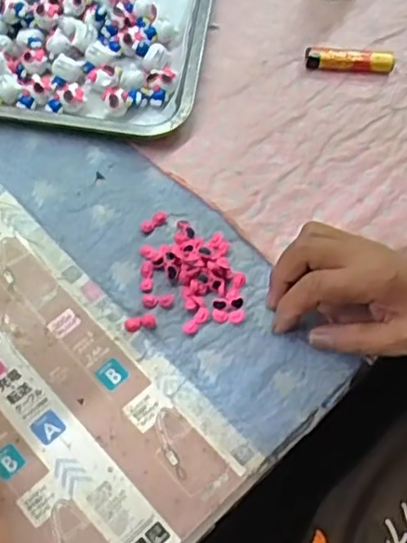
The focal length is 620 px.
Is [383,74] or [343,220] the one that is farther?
[383,74]

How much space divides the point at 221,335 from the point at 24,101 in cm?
27.2

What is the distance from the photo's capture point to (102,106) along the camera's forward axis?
1.781ft

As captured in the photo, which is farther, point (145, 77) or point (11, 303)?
point (145, 77)

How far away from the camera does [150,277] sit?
0.489 m

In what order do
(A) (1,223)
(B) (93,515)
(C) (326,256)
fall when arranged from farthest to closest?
(A) (1,223) > (C) (326,256) > (B) (93,515)

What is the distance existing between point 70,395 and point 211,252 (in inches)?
6.18

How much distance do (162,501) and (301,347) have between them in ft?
0.507

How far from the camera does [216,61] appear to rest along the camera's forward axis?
58.3 cm

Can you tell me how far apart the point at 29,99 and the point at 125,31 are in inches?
4.30

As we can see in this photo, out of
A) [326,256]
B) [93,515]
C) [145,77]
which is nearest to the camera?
[93,515]

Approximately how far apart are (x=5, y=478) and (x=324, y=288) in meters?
0.259

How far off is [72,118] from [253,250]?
0.193 meters

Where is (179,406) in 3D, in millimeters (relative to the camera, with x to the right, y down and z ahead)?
(-18, 99, 452)

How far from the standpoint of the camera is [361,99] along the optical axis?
58.3cm

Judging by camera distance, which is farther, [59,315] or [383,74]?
[383,74]

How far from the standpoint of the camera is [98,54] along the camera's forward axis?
0.557m

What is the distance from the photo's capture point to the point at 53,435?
433 millimetres

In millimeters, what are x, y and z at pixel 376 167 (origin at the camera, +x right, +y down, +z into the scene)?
(148, -89, 553)

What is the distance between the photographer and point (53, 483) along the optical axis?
1.374 feet

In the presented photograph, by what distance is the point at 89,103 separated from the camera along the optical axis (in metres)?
0.548

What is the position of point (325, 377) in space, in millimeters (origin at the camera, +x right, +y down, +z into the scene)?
(90, 80, 468)

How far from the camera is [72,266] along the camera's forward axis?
19.52 inches
